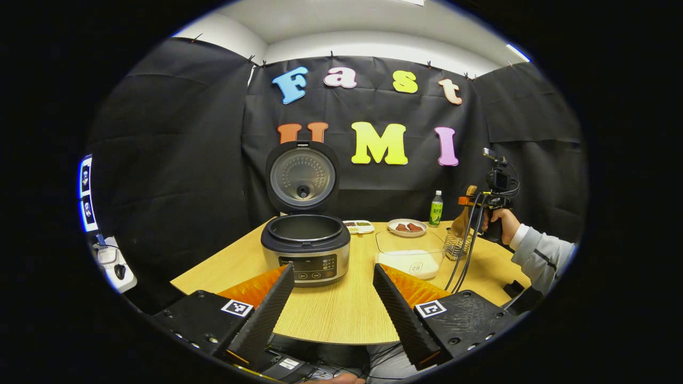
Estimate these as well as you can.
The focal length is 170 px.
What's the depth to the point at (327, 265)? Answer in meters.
0.323 meters.

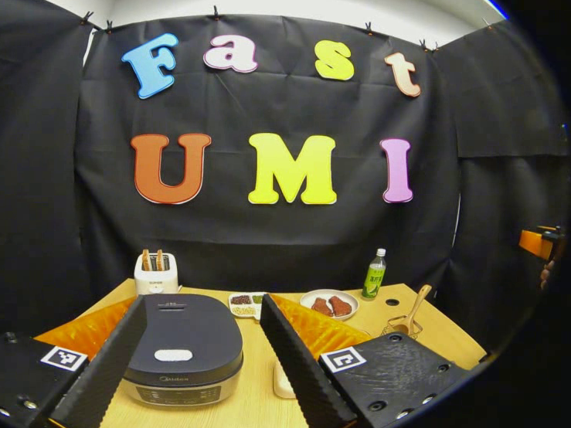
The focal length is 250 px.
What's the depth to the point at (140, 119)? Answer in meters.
0.728 meters.

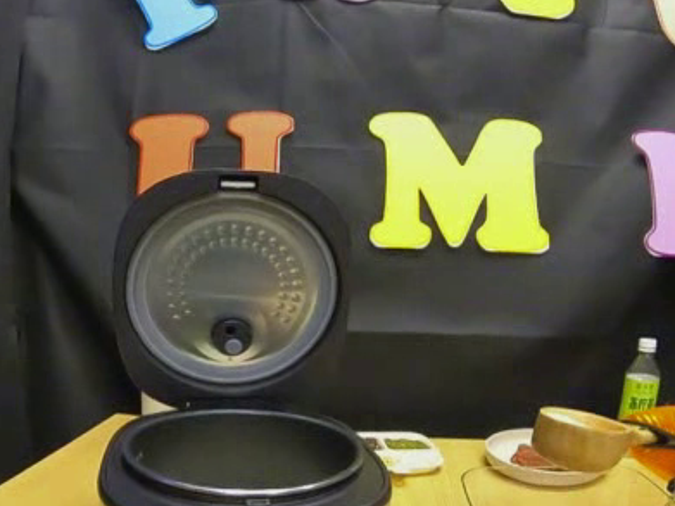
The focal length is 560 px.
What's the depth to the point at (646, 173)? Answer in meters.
0.967 meters.

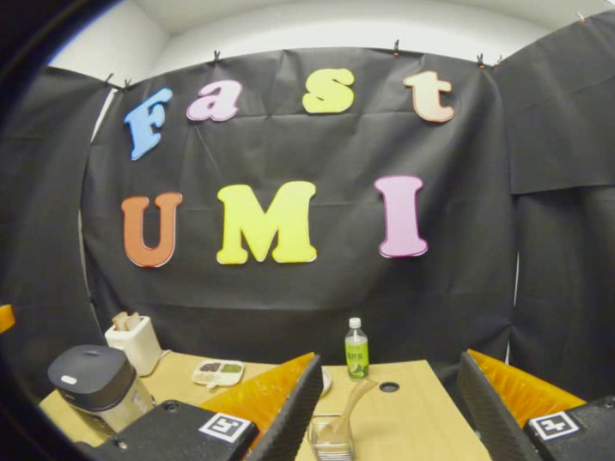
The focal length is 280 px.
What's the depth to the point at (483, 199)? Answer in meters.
0.794 meters.

